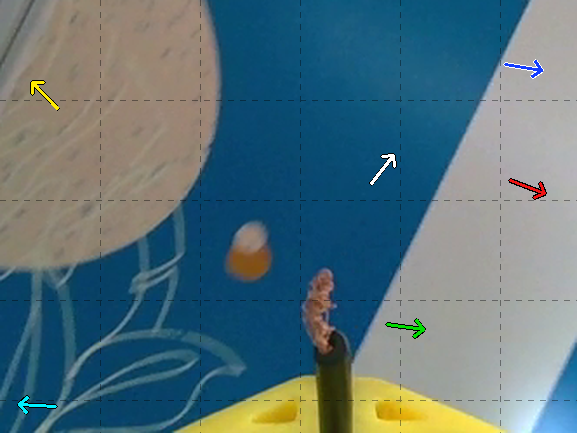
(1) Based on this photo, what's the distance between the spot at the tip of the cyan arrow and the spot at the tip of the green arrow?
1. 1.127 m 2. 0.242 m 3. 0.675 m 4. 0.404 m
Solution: 2
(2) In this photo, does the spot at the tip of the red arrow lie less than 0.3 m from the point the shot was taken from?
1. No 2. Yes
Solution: 1
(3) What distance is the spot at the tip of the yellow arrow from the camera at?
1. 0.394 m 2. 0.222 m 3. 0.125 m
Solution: 1
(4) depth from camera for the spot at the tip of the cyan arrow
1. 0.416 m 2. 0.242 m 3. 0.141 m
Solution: 1
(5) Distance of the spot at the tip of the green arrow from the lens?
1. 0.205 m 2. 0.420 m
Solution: 2
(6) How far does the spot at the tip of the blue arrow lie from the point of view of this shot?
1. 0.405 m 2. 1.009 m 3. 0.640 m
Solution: 1
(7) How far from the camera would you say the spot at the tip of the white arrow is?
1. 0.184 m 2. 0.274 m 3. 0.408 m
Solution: 3
